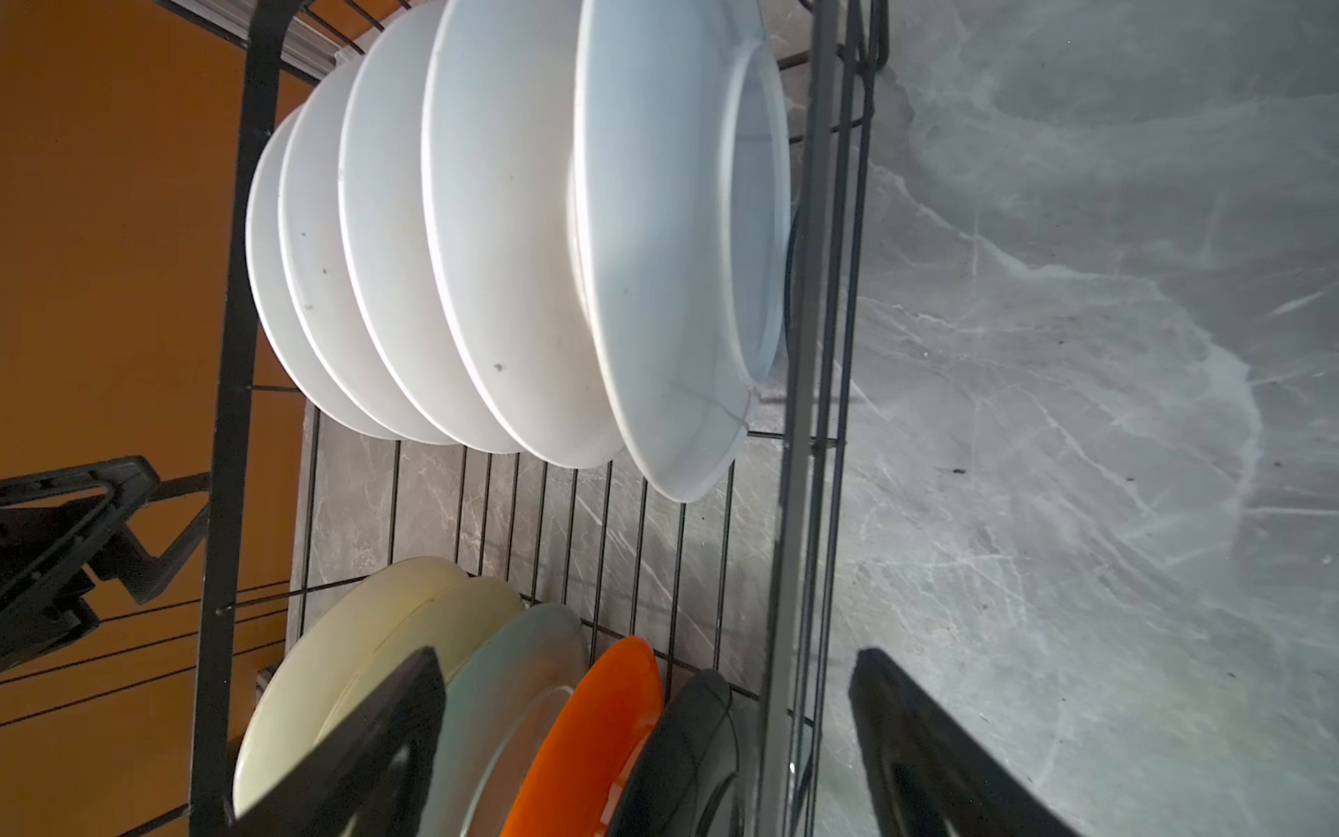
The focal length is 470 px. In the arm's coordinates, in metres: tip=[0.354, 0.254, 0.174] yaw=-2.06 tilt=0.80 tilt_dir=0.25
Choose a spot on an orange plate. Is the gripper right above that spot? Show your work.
Orange plate: pixel (611, 713)
Going straight down, the gripper lands at: (835, 543)
Gap right in the image ≈ -0.066 m
Gap up in the image ≈ -0.054 m
Image right, in the arm's axes = (cos(yaw), sin(yaw)) = (cos(-2.06), sin(-2.06)) = (-0.470, -0.883)
Image up, in the arm's axes = (-sin(yaw), cos(yaw)) = (0.883, -0.470)
Move = gap right × image right + gap up × image up = -0.066 × (-0.470, -0.883) + (-0.054) × (0.883, -0.470) = (-0.017, 0.084) m
New position = tip + move = (0.354, 0.254) + (-0.017, 0.084) = (0.337, 0.338) m
Distance to move = √((-0.017)² + 0.084²) = 0.086 m
Lined up (within 0.02 m)? 0.086 ≥ 0.02, so no
